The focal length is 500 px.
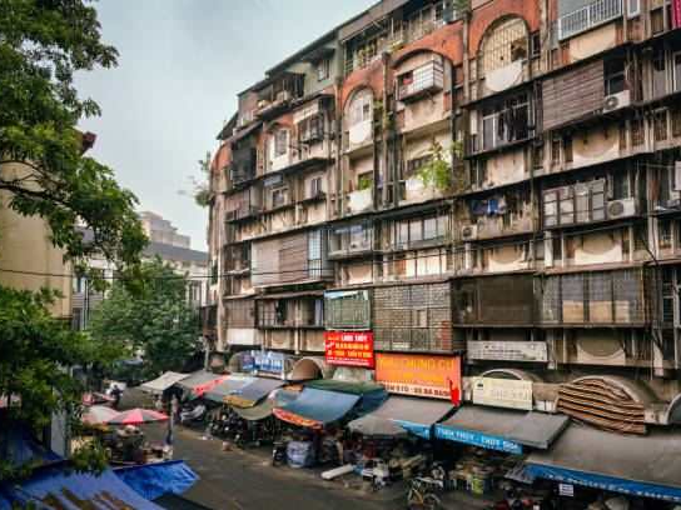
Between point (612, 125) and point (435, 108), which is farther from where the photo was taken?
point (435, 108)

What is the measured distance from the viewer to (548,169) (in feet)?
53.9

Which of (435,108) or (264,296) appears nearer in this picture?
(435,108)

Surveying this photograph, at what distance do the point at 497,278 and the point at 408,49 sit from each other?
11119mm

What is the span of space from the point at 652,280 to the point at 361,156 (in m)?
14.1

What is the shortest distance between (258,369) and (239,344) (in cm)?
304

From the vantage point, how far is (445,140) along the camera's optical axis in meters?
20.5

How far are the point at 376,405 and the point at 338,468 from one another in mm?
2738

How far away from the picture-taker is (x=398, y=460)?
60.3 feet

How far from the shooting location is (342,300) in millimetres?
22657

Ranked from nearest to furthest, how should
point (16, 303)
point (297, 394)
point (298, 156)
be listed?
point (16, 303), point (297, 394), point (298, 156)

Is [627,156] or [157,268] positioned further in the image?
[157,268]

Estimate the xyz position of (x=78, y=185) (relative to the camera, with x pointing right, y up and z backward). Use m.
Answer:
(-3.77, 1.00, -7.17)

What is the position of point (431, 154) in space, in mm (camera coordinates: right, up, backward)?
(3816, 4239, -20821)

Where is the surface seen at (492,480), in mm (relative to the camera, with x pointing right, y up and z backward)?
(5053, -7506, -16435)

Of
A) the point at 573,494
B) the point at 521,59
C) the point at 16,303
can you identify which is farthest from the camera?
the point at 521,59

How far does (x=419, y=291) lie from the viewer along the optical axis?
1942 centimetres

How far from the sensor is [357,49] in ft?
83.3

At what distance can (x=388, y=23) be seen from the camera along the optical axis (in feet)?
77.4

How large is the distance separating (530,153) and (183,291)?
25324 mm

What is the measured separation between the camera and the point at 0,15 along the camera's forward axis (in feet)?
23.1

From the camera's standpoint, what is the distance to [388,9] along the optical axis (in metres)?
23.1

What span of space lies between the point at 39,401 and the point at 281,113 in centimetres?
2501
